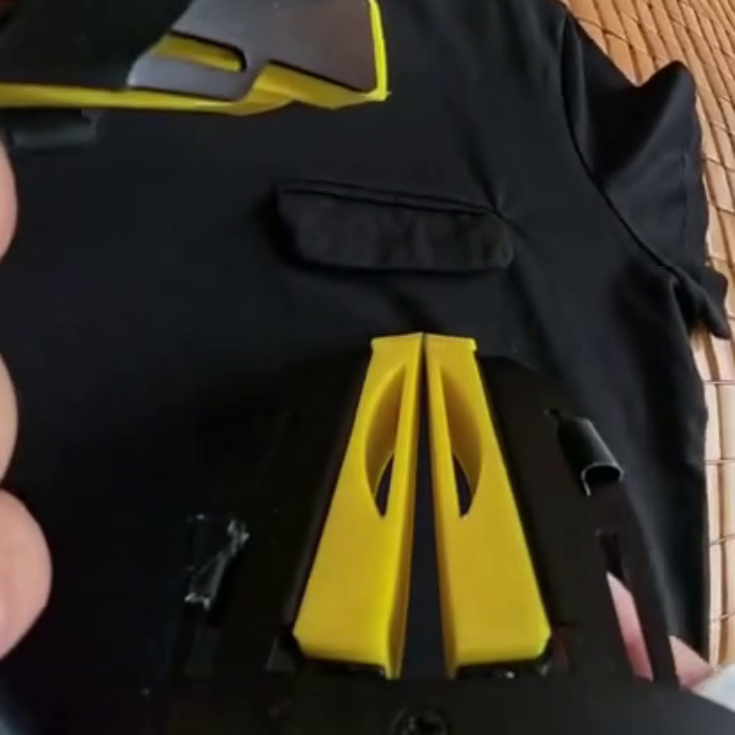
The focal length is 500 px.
Please tell me the depth of the surface at (121,119) as seen from the camera. Roughly is fine. Use a full sentence. Along the camera's viewing axis, the surface at (121,119) is 16cm out.
Say the depth of the surface at (210,165). Roughly is fine. Use a full sentence. Judging by eye, the surface at (210,165) is 17cm from the camera.
Is the surface at (36,373) farther from the camera than the surface at (565,703)? (Y/N) Y
how far away is the surface at (63,208) from the camera in this shot
Roughly is fine. Use a full sentence. The camera's distance to the surface at (63,208) comes out to 15cm.
